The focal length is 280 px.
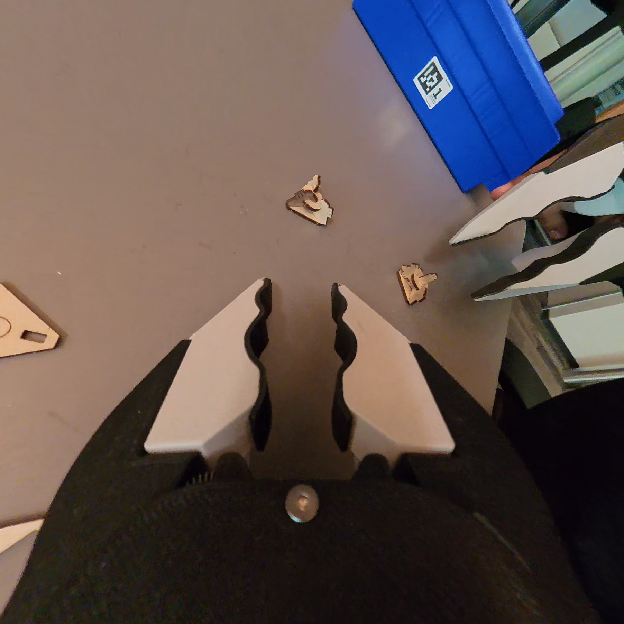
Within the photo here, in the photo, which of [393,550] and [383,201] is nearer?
[393,550]

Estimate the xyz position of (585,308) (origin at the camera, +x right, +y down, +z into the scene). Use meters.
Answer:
(2.400, -0.031, 2.500)

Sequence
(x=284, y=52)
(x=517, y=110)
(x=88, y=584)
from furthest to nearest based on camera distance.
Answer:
(x=517, y=110)
(x=284, y=52)
(x=88, y=584)

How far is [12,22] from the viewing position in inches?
4.68

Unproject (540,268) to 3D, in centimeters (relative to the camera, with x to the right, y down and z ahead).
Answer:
(16.1, -3.1, 20.0)

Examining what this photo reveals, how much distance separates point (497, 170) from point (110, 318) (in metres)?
0.419

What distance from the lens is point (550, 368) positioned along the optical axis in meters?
2.506

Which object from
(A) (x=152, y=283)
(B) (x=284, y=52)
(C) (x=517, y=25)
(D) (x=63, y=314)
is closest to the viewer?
(D) (x=63, y=314)

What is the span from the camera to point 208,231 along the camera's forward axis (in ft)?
0.480

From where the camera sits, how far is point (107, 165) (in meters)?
0.126

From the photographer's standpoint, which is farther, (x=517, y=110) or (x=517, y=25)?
(x=517, y=25)

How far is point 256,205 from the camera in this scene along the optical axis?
170 mm

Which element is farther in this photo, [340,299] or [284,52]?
[284,52]

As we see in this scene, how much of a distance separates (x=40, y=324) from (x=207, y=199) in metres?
0.094

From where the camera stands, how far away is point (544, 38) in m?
4.030

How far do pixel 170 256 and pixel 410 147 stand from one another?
0.313 metres

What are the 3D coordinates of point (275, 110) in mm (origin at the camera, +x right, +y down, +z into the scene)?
(-27, -148, 205)

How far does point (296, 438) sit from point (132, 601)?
10.8 cm

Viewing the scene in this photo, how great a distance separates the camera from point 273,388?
143mm

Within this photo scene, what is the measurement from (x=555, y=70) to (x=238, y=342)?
652.5 centimetres

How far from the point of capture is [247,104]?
190 millimetres

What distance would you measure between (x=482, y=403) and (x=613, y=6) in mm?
2014

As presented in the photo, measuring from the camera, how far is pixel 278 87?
0.214 meters
